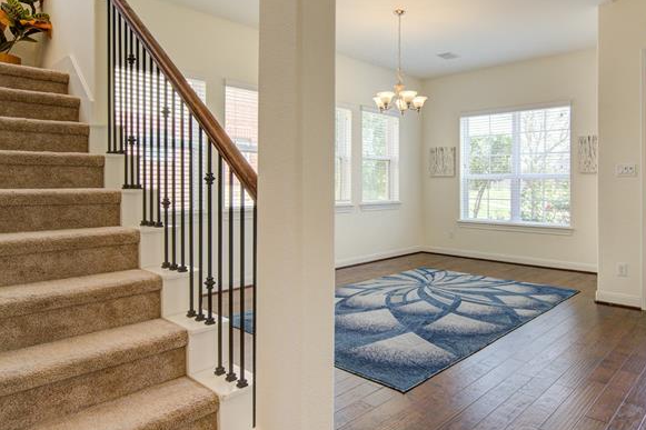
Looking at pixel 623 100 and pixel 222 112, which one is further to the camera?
pixel 222 112

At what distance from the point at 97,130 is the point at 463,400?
271cm

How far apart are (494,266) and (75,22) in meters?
5.29

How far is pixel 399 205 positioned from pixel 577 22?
3.52 metres

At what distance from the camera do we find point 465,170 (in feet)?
22.3

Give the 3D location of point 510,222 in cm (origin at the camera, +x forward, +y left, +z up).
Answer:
(622, -272, -10)

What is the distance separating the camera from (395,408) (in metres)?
2.42

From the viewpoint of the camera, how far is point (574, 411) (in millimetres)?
2235

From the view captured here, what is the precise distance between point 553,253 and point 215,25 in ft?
16.4

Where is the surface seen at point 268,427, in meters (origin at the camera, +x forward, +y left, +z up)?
(1.66, 0.16, -0.71)

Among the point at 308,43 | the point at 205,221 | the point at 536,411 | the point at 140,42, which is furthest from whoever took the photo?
the point at 205,221

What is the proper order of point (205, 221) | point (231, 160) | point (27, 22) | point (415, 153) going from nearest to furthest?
point (231, 160), point (27, 22), point (205, 221), point (415, 153)

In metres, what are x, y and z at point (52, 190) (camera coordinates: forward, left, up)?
(2.45, 1.28, 0.14)

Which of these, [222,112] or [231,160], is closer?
[231,160]

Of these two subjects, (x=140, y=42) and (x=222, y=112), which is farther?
(x=222, y=112)

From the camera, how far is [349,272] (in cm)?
585

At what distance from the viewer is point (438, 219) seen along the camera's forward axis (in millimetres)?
7135

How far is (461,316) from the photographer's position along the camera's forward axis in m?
3.84

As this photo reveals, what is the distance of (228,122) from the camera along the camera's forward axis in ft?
16.7

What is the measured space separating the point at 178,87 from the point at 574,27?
4460mm

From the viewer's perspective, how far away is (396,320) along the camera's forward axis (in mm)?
3772

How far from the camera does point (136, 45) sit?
284 cm

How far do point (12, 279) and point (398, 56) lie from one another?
510 cm
